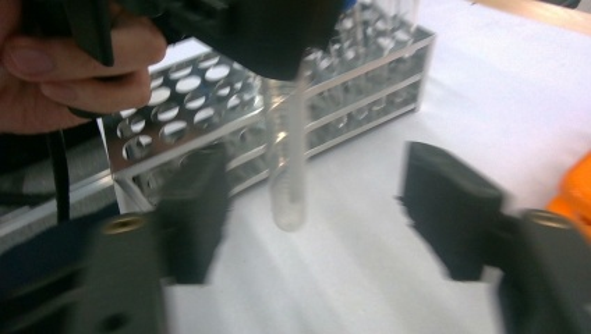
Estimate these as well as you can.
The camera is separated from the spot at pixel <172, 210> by 6.8 centimetres.
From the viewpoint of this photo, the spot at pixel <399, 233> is 20.5 centimetres away.
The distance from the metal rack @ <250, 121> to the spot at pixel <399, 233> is 12.4 centimetres.
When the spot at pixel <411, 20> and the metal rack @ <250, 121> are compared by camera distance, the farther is the spot at pixel <411, 20>.
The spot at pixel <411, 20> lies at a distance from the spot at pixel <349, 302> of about 20.6 centimetres.
